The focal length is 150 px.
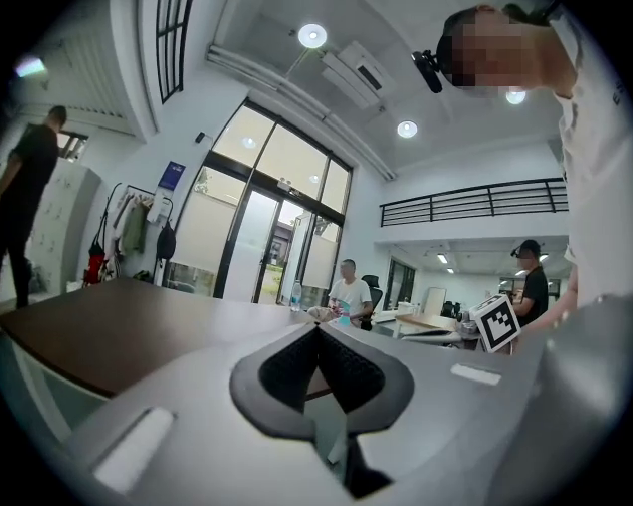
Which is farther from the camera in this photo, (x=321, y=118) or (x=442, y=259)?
(x=442, y=259)

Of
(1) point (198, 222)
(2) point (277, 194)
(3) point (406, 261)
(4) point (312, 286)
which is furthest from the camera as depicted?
(3) point (406, 261)

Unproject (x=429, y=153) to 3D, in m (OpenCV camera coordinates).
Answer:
(3.351, -2.958, 3.407)

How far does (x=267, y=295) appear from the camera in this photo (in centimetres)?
323.6

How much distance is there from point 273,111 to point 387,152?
3.639 m

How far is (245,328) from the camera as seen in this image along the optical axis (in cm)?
53.6

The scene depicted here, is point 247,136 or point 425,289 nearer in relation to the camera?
point 247,136

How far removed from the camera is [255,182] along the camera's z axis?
103.28 inches

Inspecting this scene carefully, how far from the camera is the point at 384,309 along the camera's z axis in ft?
17.509

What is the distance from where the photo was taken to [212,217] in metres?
2.281

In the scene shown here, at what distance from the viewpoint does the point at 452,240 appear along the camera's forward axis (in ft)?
9.164

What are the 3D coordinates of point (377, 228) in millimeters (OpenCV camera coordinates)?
(1862, -754, 4457)

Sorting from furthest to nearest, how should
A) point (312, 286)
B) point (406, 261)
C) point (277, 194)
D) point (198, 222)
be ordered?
point (406, 261) > point (312, 286) > point (277, 194) > point (198, 222)

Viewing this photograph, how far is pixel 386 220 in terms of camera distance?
170.86 inches

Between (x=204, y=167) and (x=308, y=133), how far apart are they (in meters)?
2.620

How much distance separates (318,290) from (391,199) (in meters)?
3.548

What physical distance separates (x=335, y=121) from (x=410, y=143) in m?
2.402

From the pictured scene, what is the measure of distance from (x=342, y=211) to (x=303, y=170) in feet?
4.840

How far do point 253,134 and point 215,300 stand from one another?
335.2cm

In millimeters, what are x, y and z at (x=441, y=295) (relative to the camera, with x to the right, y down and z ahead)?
(5871, 2032, 5871)

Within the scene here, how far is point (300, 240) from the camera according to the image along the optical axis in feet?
11.394

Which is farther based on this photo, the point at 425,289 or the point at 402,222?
the point at 425,289

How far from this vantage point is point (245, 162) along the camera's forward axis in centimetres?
251.7
